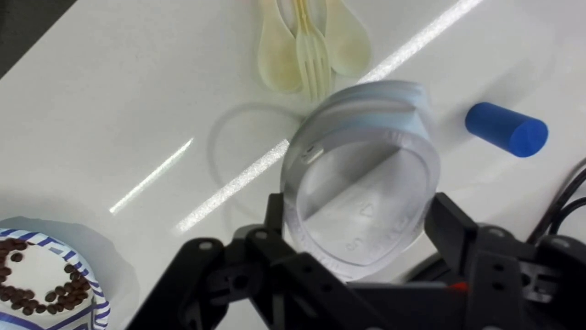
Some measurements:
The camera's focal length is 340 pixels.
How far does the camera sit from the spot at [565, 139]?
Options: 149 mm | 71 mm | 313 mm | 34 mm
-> 313 mm
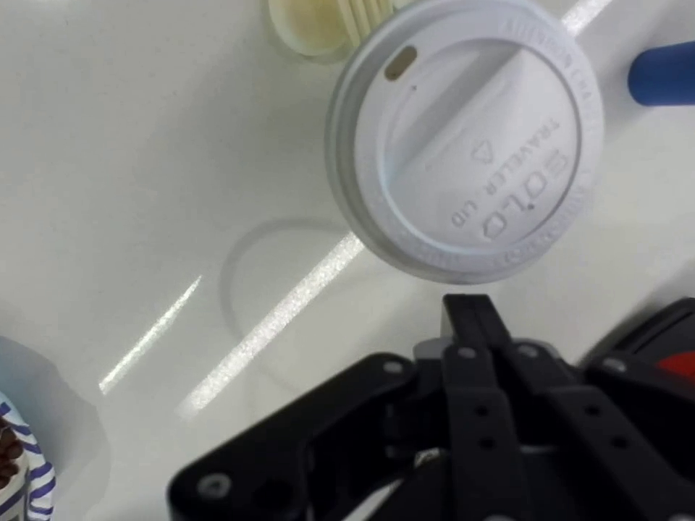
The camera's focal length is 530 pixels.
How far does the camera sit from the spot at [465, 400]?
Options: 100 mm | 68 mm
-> 100 mm
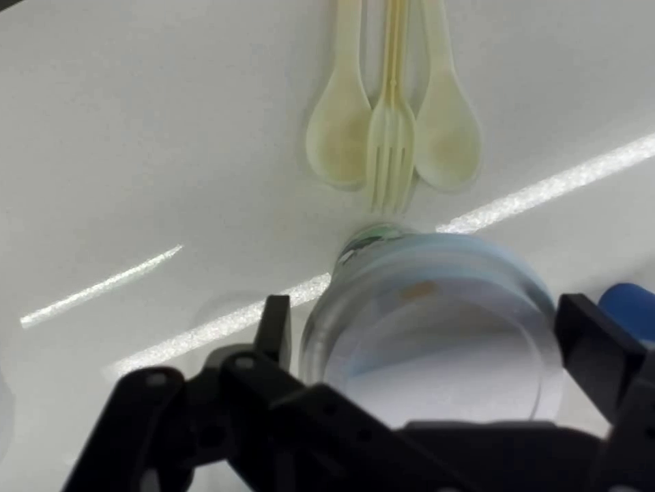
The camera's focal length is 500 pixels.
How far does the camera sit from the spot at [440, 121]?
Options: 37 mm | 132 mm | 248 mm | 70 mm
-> 248 mm
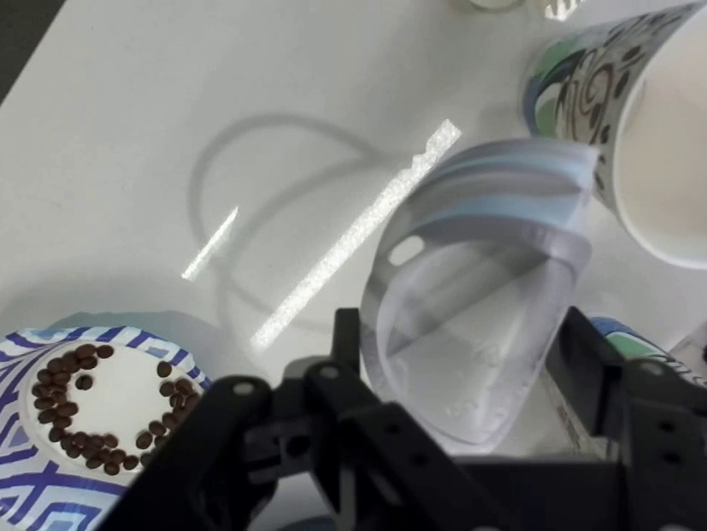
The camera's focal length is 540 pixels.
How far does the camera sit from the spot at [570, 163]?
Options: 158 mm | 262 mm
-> 158 mm
